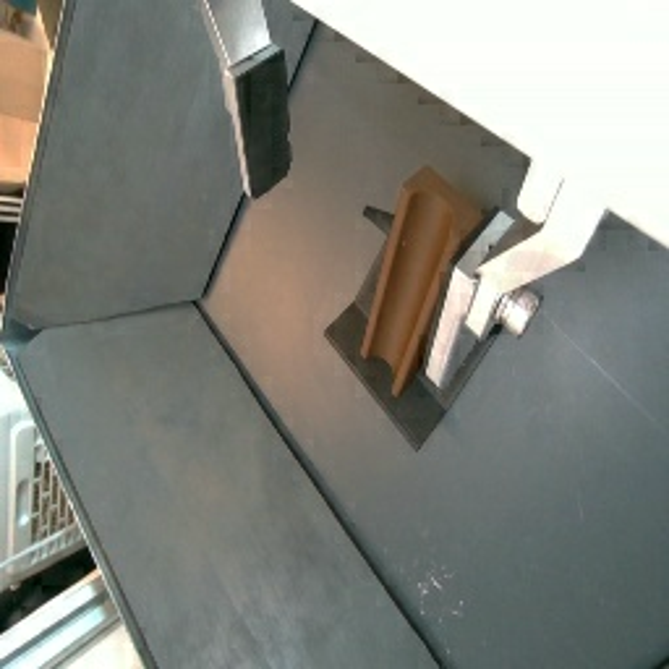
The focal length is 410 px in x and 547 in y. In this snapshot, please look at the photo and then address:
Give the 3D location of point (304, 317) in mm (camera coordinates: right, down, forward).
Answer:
(-25, -14, 448)

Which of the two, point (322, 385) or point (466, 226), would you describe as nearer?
point (466, 226)

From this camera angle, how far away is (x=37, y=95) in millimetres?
1897

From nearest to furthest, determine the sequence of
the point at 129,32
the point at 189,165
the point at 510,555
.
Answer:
the point at 510,555 → the point at 129,32 → the point at 189,165

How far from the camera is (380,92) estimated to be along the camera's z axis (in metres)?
0.386

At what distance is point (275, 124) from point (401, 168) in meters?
0.257

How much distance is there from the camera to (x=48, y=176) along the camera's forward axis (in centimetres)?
44.8

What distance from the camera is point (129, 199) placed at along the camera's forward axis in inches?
18.31

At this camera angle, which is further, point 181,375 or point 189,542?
point 181,375

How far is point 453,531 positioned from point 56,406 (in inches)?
18.04

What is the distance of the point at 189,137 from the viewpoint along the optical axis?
44.2 cm

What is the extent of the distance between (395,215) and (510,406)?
0.168 m

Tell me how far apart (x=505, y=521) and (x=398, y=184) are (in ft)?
0.810

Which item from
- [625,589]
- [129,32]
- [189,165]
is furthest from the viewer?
[189,165]

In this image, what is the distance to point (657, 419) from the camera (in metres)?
0.295

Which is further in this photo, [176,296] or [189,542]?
[176,296]

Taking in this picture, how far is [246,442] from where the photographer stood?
46.3 cm

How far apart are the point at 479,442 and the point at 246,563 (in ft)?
0.813

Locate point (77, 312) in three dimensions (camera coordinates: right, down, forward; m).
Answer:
(-0.319, -0.021, 0.516)

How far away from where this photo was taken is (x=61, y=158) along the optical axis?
0.442 metres

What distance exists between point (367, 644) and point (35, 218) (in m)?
0.501

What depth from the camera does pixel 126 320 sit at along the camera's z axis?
52.4cm

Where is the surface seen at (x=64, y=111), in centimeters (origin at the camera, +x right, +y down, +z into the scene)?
(-27.6, -17.6, 42.3)
